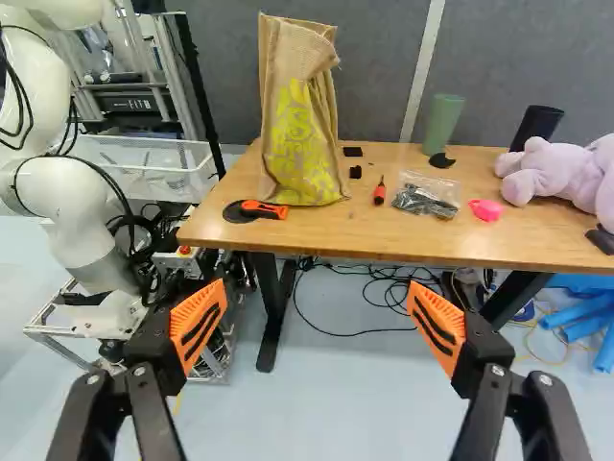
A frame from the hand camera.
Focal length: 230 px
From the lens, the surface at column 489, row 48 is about 73 centimetres away.
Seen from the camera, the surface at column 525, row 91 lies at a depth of 77 centimetres.
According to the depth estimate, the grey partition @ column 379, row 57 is 76 centimetres from the camera.
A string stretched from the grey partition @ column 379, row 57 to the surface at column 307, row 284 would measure 96 centimetres.
